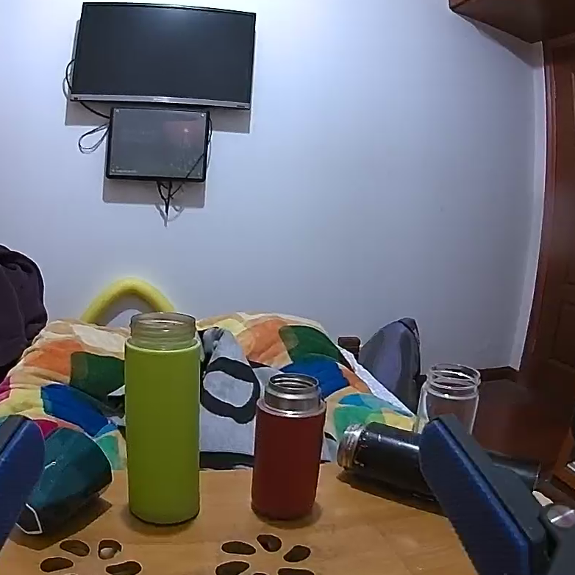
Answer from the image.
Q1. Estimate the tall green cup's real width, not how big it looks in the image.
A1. 61 mm

